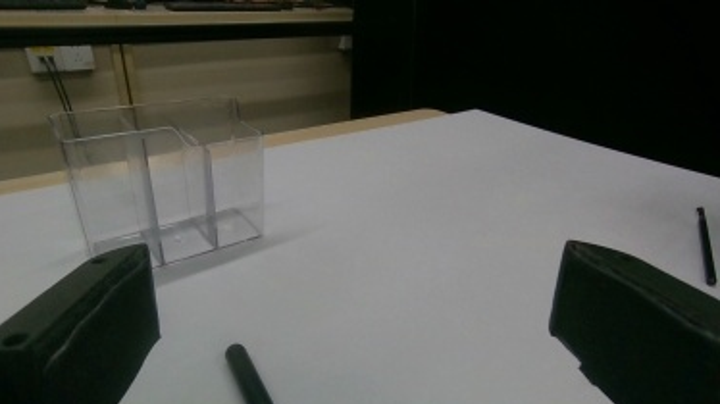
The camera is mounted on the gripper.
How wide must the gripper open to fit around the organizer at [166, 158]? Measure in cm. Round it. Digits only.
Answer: 12
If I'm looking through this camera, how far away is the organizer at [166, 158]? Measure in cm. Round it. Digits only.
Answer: 26
